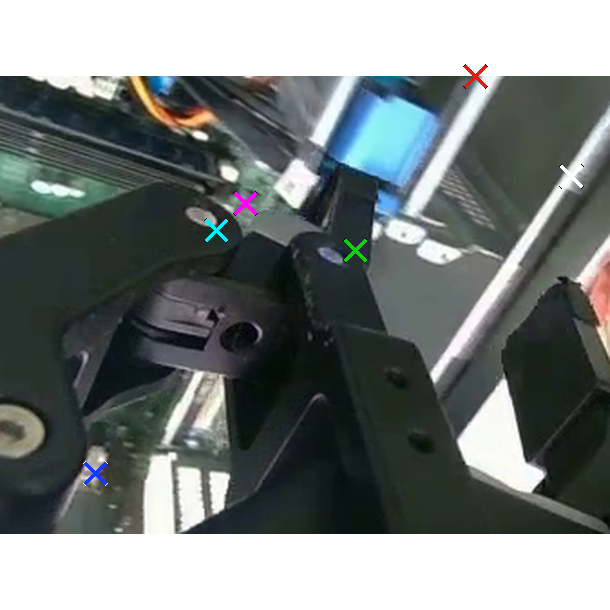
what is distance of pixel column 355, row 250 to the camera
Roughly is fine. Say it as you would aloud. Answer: thirteen centimetres
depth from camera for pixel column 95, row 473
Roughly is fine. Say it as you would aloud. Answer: forty-four centimetres
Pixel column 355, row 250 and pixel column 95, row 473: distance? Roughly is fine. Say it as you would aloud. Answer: thirty-six centimetres
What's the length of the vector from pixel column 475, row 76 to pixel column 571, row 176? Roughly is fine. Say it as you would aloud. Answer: five centimetres
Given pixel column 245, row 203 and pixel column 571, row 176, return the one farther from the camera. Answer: pixel column 245, row 203
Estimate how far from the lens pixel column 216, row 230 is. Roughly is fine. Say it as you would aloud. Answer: eleven centimetres
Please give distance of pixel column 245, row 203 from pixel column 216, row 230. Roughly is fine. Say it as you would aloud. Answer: twenty-eight centimetres
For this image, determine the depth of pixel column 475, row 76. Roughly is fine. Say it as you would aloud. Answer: twenty-two centimetres
